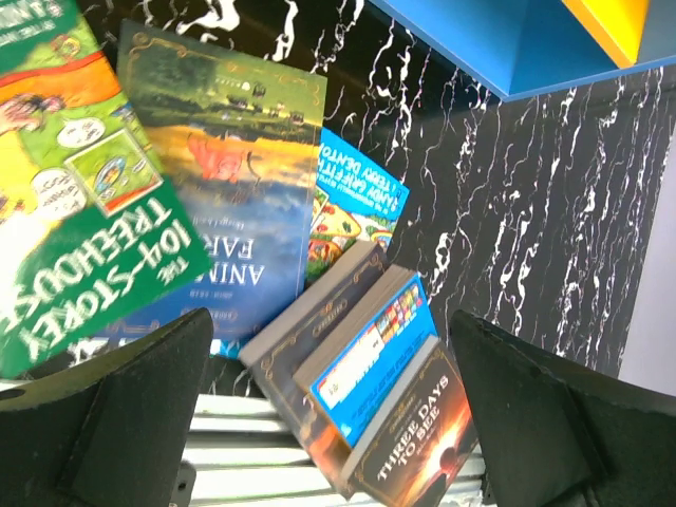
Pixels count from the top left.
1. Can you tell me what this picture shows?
Several books, some lying flat and some held together between two dark gripper fingers, are on a black surface with white marble-like veins, with a blue and yellow object at the top.
2. Estimate the depth separation of the green book seen at x=74, y=211 relative to the surface at x=520, y=438. In cm, please. Return JSON.
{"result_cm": 14.1}
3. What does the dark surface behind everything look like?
Black marble with white veins
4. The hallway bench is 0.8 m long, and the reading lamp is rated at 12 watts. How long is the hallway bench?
The hallway bench is 0.8 m long.
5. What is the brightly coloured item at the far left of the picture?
A Treehouse series book
